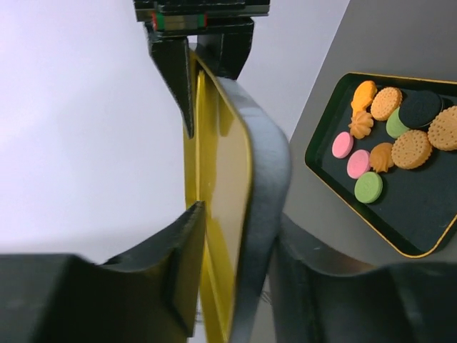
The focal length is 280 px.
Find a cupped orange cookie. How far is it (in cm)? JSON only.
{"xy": [411, 149], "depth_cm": 32.4}
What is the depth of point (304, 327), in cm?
6.7
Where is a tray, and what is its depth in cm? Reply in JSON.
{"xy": [413, 214], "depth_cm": 31.5}
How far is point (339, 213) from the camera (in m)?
0.437
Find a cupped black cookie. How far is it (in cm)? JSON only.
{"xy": [419, 108], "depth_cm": 32.3}
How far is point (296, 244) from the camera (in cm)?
8.8
